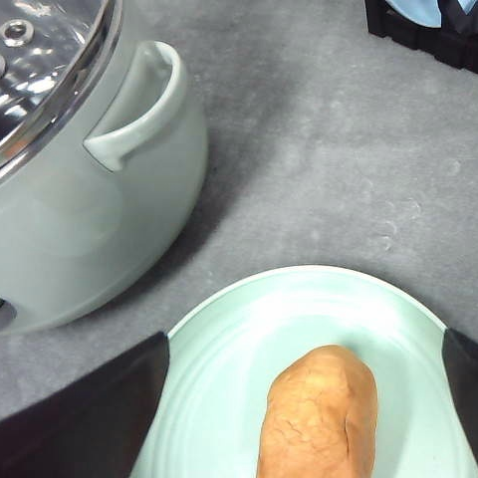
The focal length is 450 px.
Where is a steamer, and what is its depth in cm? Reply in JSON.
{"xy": [70, 220], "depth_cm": 23.5}
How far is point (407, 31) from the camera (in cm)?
36.2
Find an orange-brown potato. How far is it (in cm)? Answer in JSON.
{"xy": [320, 412], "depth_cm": 19.9}
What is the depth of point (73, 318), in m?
0.29
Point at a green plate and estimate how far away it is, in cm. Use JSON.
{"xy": [229, 349], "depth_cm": 27.6}
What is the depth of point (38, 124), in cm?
20.8
